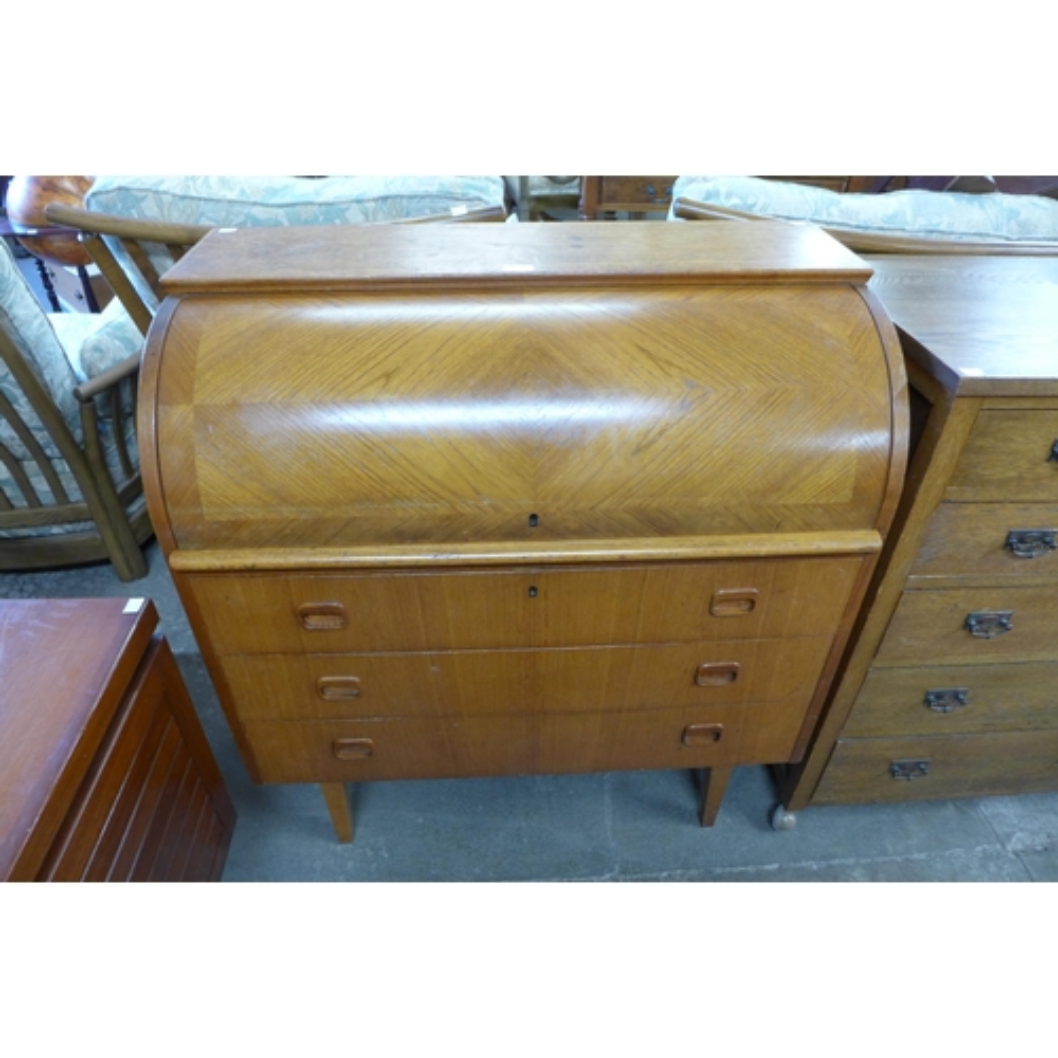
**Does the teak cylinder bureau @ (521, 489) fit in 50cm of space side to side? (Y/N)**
N

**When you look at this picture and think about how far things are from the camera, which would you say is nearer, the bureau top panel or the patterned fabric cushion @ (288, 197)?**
the bureau top panel

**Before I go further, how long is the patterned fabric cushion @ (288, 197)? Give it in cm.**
74.3cm

